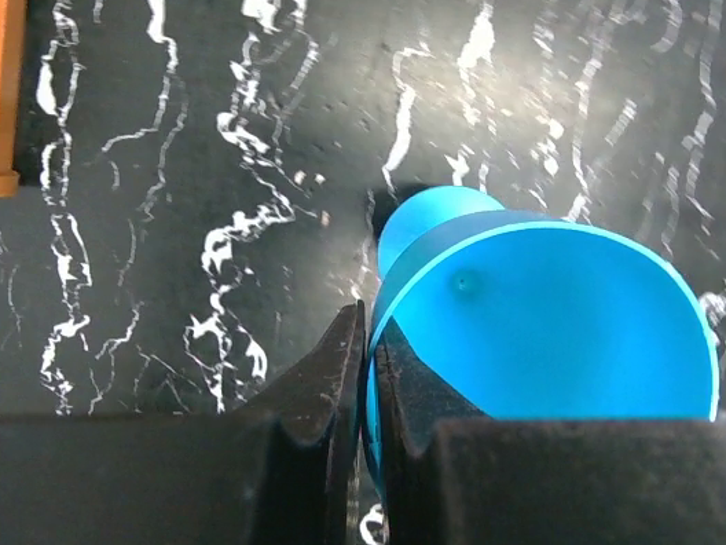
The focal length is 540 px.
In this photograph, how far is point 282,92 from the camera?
0.990ft

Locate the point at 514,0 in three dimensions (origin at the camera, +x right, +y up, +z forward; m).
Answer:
(0.085, 0.152, 0.293)

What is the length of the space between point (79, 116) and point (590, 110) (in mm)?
294

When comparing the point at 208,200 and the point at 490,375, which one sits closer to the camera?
the point at 490,375

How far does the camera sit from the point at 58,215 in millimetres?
316

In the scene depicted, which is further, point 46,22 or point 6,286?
point 6,286

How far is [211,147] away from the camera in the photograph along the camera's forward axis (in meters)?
0.308

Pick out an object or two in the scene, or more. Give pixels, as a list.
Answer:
- blue glass (552, 319)

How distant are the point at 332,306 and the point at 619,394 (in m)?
0.214

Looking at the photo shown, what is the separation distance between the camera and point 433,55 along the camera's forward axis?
0.983 ft

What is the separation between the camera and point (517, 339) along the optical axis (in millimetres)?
179

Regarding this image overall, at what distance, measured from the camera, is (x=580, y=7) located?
295 mm

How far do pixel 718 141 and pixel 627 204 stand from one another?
0.067 meters

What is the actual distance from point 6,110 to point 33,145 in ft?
0.094

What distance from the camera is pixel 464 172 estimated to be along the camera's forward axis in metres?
0.319

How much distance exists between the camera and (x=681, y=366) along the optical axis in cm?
12.8

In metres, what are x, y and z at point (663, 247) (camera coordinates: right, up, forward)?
(0.192, 0.016, 0.338)
